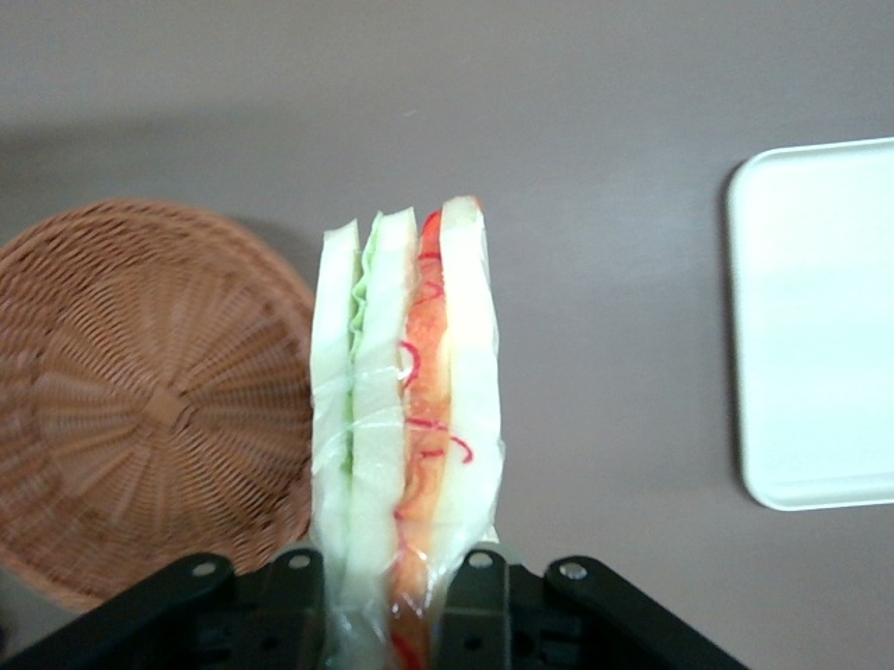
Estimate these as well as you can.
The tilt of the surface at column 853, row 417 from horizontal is 2 deg.
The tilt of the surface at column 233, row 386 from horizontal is 2 deg.
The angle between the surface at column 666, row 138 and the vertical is 90 deg.
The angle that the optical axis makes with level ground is 86 deg.
